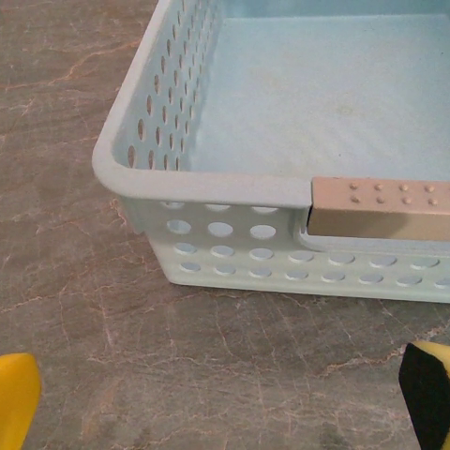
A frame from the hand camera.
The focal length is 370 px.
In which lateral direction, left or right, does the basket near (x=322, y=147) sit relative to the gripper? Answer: right
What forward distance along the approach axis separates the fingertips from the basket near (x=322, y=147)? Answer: ~15.3cm
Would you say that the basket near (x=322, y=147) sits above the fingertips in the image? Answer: yes
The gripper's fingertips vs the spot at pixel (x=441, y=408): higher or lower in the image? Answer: higher
